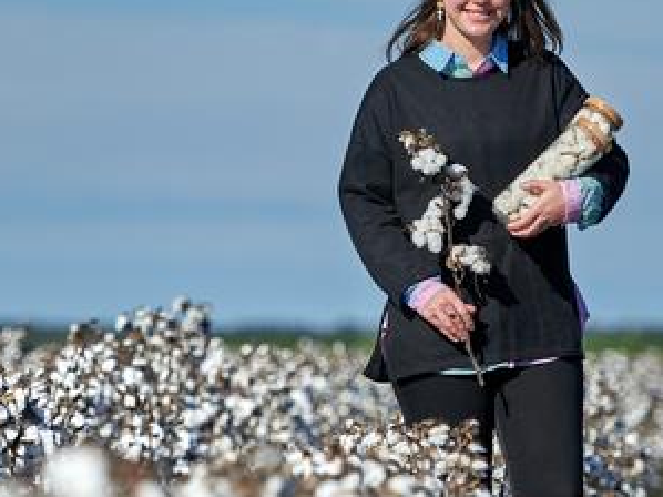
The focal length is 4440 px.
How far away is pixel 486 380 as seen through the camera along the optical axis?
1810 centimetres

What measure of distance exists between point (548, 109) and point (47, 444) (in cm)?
372

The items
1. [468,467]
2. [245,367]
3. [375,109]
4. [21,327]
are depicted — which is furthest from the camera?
[21,327]

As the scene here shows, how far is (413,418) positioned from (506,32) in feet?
5.68

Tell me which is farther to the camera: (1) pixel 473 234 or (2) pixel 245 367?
(2) pixel 245 367

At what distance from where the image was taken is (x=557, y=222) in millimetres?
17498

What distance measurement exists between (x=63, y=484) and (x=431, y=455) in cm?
751

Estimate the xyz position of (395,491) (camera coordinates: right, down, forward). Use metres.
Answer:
(0.18, 0.69, 12.70)

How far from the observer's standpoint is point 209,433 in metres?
31.0

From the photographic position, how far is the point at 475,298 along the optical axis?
59.1 feet

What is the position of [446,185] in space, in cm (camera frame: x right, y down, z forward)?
(46, -25, 1766)

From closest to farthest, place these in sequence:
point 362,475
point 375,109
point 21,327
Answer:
point 362,475, point 375,109, point 21,327

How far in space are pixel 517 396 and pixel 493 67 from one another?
1.46 m

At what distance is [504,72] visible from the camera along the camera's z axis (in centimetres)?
1846

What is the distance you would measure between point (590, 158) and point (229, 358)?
63.1ft

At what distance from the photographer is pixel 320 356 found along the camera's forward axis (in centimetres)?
5641

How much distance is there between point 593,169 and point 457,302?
91 cm

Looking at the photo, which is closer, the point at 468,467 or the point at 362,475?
the point at 362,475

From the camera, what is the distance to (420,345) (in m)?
18.1

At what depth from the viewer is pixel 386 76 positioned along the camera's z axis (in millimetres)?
18708

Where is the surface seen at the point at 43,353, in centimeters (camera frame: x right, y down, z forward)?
(-248, 91, 3819)

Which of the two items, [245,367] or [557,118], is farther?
[245,367]

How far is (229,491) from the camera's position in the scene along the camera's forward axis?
34.3 ft
